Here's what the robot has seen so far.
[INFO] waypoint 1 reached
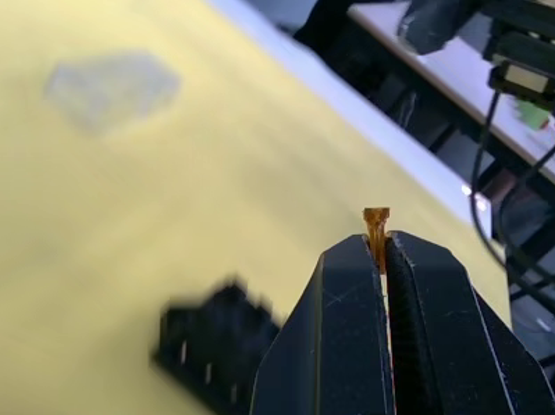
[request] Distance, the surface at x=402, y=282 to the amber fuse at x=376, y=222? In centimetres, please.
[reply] 2.5 cm.
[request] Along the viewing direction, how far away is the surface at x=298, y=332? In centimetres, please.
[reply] 7.0 cm.
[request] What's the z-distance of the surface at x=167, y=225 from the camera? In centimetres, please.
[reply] 31.1 cm.
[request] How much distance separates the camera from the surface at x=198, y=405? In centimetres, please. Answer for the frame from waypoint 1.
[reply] 23.6 cm.
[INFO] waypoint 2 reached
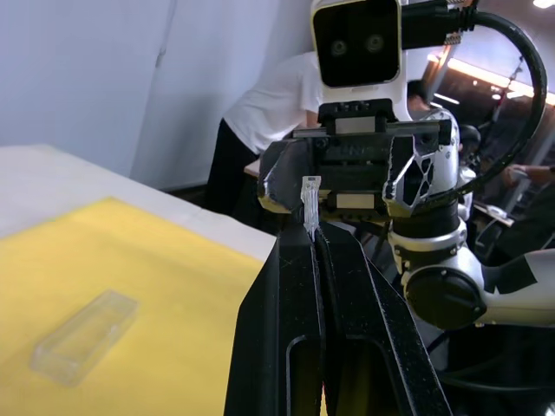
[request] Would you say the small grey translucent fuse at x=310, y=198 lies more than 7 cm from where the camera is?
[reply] Yes.
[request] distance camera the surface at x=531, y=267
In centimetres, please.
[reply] 29.6 cm.
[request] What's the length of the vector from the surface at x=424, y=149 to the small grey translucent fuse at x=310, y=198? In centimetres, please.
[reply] 9.4 cm.
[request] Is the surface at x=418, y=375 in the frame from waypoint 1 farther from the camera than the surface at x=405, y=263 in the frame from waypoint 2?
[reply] No.
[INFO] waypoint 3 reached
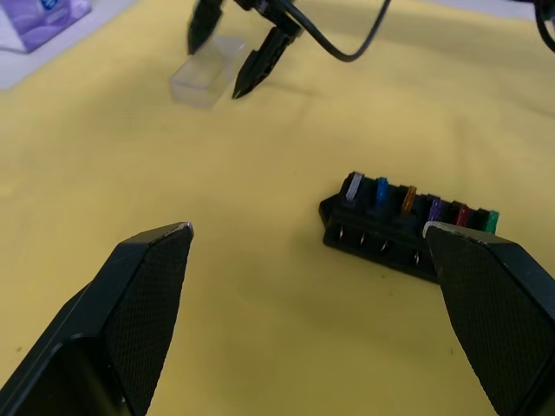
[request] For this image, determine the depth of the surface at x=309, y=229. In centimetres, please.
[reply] 24.1 cm.
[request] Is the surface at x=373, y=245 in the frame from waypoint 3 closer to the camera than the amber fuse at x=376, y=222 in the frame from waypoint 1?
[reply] No.
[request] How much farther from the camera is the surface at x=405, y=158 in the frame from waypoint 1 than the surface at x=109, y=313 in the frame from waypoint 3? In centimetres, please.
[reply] 58.4 cm.
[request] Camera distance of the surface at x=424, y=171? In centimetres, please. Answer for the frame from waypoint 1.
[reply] 64.6 cm.
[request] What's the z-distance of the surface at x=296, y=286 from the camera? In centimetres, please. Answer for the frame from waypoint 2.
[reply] 6.4 cm.
